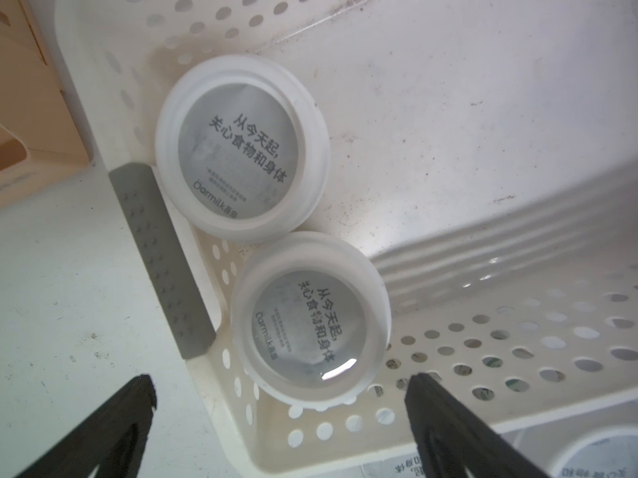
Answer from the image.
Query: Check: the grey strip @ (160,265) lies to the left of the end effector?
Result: Yes
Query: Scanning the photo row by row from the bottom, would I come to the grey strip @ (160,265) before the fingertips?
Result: No
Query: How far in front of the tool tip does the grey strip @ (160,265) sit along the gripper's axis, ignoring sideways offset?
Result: About 3.0 centimeters
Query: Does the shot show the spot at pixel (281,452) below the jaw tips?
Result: Yes
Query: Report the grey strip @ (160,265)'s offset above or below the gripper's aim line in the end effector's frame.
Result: Up by 2.9 centimeters
